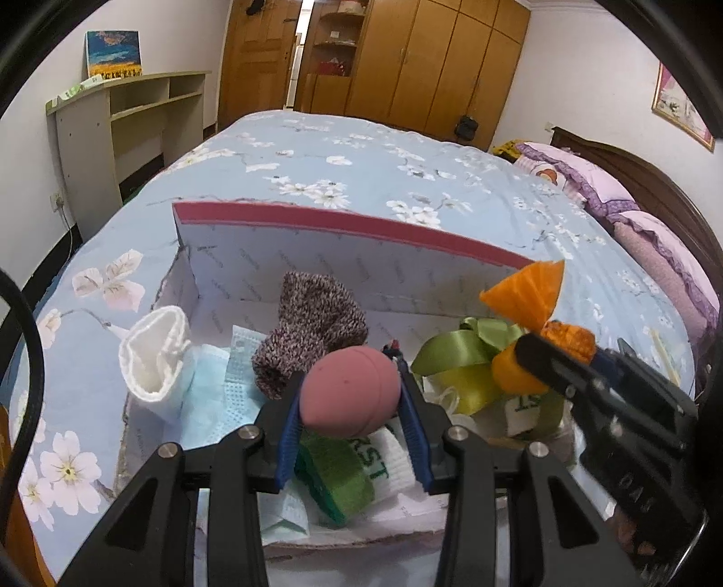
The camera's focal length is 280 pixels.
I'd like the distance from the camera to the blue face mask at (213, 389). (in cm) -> 13.1 cm
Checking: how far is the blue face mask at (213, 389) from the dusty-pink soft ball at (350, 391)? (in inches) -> 3.3 in
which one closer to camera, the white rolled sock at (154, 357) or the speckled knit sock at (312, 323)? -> the white rolled sock
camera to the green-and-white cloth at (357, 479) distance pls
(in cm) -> 11.6 cm
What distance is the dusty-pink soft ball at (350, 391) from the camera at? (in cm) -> 9.3 cm
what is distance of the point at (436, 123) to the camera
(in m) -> 2.273 m
